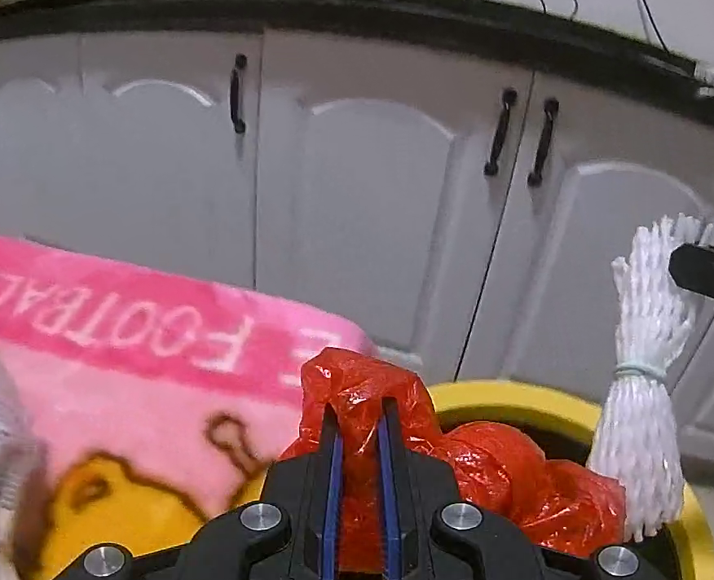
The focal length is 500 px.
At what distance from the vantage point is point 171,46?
27.77 inches

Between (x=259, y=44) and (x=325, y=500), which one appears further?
(x=259, y=44)

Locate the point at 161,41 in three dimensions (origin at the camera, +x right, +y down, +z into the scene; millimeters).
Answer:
(-318, -408, 706)

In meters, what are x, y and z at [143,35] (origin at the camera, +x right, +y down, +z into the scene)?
(-0.356, -0.427, 0.707)

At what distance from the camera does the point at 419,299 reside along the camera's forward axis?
32.23 inches

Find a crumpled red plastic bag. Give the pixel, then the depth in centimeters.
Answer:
[485,467], 12.8 centimeters

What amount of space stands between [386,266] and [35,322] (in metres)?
0.588

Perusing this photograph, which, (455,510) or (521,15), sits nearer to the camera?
(455,510)

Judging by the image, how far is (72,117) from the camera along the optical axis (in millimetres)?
838

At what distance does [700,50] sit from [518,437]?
1205 mm

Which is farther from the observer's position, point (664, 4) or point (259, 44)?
point (664, 4)

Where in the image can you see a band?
(640, 371)

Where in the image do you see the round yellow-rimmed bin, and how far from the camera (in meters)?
(702, 542), 0.240 meters

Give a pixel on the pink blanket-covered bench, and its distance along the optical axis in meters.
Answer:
[157, 418], 0.236 meters

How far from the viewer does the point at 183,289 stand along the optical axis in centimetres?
33.3

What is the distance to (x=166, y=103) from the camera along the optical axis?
76.5 cm

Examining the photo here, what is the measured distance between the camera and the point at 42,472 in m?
0.195

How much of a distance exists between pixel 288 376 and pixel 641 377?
0.595 feet

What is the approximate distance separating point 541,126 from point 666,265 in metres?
0.489

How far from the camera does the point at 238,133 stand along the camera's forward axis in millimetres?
757

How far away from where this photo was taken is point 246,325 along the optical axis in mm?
308
